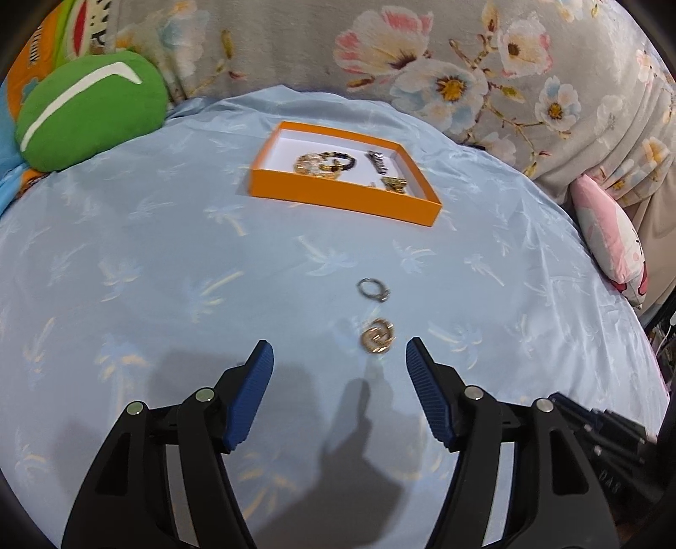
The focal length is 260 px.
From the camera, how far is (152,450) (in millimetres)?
47

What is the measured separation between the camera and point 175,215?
0.201 meters

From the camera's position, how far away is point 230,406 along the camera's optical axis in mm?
68

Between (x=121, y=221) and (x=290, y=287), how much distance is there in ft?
0.592

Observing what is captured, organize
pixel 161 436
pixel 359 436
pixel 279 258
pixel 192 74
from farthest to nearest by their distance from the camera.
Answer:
pixel 192 74
pixel 279 258
pixel 359 436
pixel 161 436

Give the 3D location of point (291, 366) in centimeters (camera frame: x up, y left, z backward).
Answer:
(-5.2, 2.6, -13.8)

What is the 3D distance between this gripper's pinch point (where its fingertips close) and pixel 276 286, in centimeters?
6.7

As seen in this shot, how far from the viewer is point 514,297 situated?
0.232m

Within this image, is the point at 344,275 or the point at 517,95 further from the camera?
the point at 517,95

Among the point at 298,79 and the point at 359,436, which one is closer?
the point at 359,436

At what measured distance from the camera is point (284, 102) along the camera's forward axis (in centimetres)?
40.4

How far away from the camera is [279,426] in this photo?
11.2 centimetres

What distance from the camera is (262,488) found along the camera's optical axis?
87 millimetres

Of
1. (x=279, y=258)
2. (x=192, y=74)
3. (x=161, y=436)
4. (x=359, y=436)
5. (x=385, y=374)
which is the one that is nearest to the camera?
(x=161, y=436)

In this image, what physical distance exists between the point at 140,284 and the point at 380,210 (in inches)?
9.20

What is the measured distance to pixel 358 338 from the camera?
0.162 metres

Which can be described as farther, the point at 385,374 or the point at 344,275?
the point at 344,275

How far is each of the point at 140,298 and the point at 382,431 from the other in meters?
0.172

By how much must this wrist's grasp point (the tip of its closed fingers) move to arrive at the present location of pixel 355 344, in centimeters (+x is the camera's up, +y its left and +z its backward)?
(-0.9, -1.1, -2.7)

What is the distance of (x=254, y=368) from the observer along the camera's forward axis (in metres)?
0.091

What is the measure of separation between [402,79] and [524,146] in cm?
37.5

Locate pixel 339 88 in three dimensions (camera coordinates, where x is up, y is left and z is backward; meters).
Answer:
(0.387, -0.002, -0.442)

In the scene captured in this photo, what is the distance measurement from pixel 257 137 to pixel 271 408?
15.10 inches

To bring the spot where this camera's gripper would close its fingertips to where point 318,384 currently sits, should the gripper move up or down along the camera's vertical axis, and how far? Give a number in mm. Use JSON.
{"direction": "down", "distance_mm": 26}

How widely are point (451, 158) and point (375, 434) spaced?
0.484 meters

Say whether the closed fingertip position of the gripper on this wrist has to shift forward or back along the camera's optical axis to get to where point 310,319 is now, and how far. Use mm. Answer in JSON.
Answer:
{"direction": "forward", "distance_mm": 33}

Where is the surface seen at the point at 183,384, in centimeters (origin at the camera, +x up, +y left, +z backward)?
(-5.9, 8.3, -11.3)
